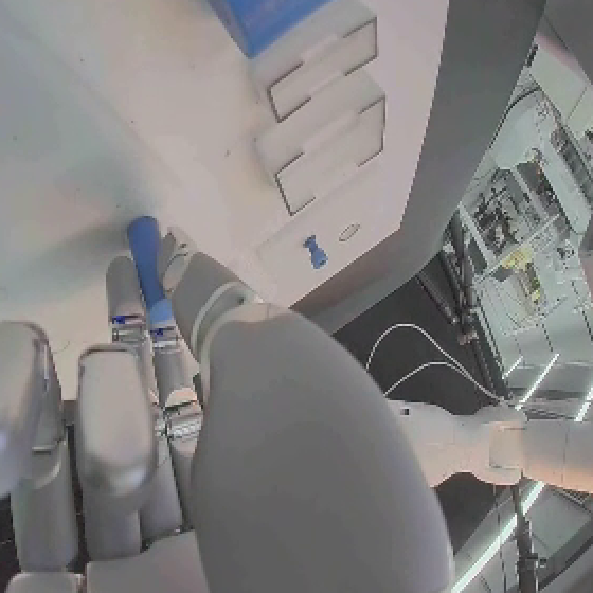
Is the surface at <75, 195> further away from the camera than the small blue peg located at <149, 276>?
no
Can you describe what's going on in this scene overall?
A grey robotic hand is reaching over a pale table and holding a blue object between its fingers. White box-like blocks and a small blue piece sit near the table's edge. Beyond the table there is a white robot arm, loose cables and a busy workspace with bright strips of light.
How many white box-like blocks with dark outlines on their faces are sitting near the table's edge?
Two blocks
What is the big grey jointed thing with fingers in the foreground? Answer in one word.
Hand
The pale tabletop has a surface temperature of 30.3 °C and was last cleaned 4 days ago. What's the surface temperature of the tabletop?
The tabletop's surface temperature is 30.3 °C.
